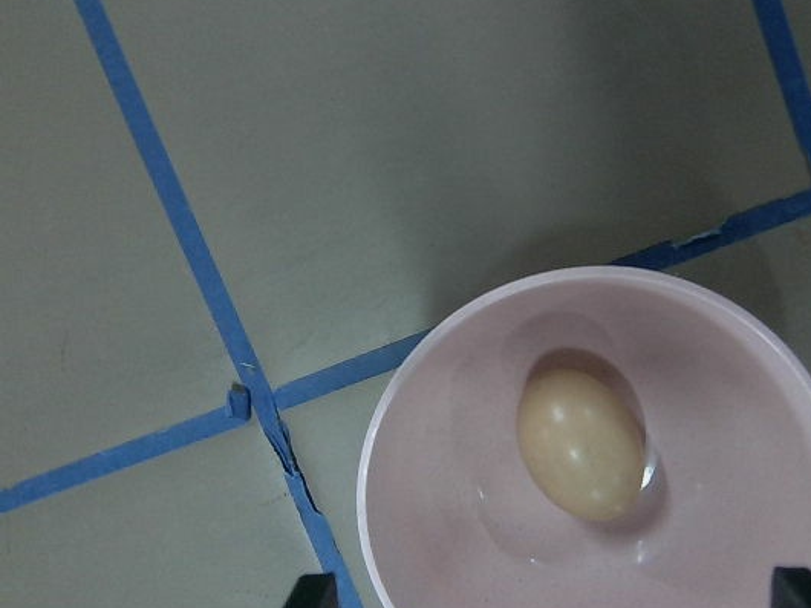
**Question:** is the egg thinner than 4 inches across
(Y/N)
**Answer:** Y

